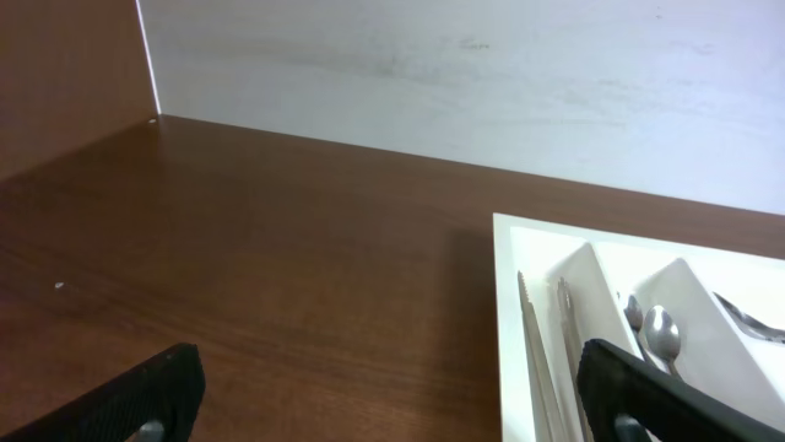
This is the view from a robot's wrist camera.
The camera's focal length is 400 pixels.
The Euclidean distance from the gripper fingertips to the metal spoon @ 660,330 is 329 millimeters.
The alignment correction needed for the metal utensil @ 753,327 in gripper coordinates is 310 millimeters right and 158 millimeters down.
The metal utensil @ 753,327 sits 398 millimeters from the gripper's fingertips.
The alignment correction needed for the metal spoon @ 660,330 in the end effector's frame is 223 millimeters right and 154 millimeters down.
